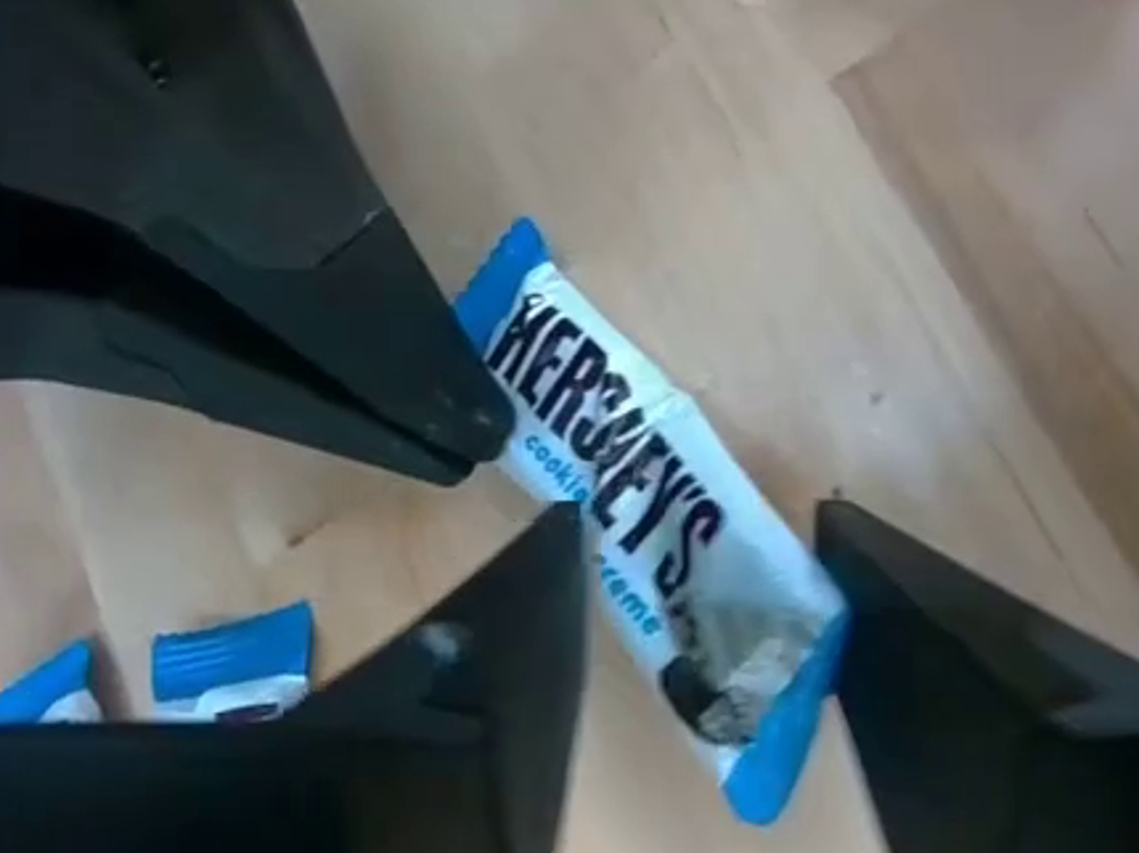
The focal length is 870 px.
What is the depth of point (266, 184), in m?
0.100
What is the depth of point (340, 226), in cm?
10.8
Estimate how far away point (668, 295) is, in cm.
12.6
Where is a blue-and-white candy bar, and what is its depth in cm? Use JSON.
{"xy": [642, 517], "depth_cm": 11.5}
